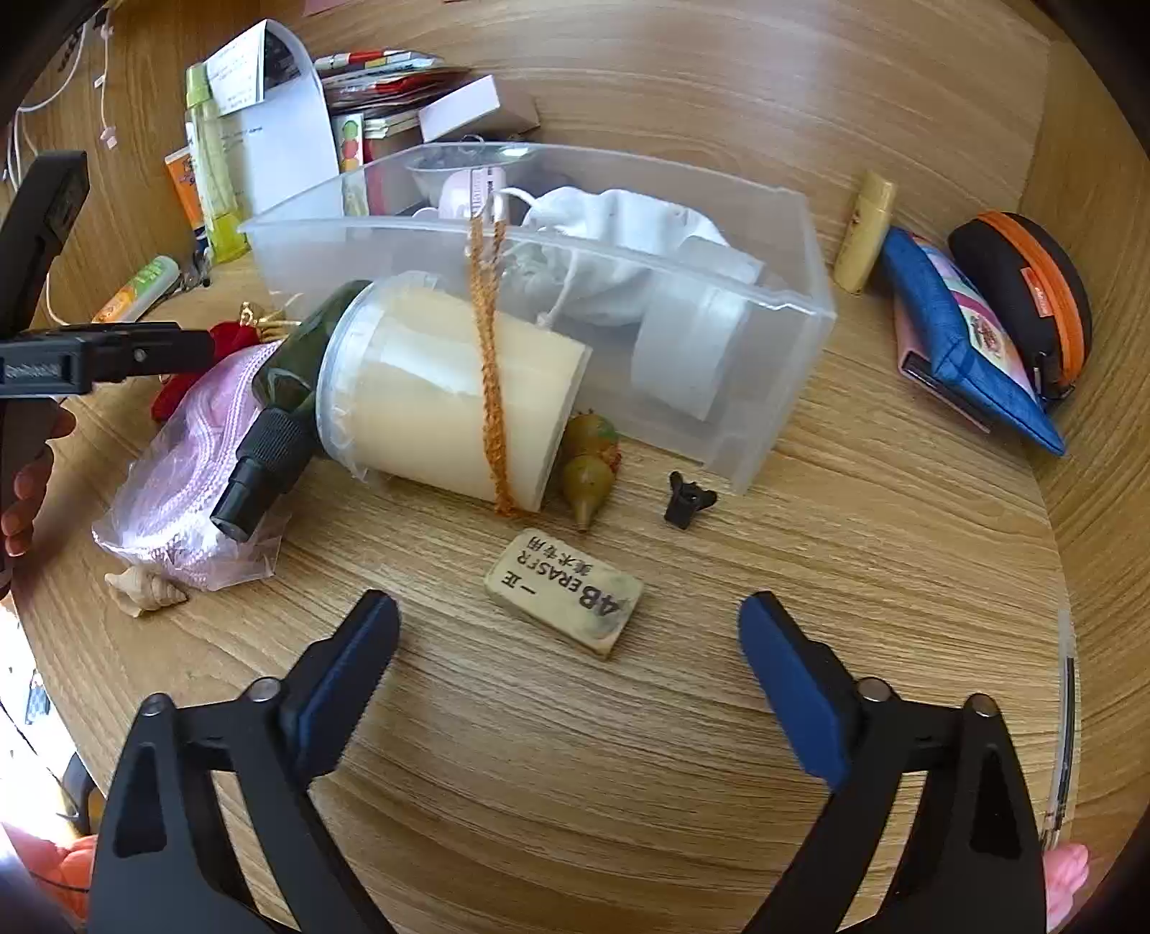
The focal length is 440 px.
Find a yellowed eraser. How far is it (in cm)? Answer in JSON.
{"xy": [548, 582], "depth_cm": 11.8}
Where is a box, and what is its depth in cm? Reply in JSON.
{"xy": [497, 108], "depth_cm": 23.6}
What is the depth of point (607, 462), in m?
0.14
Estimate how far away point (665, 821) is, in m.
0.09
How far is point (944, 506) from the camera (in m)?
0.15
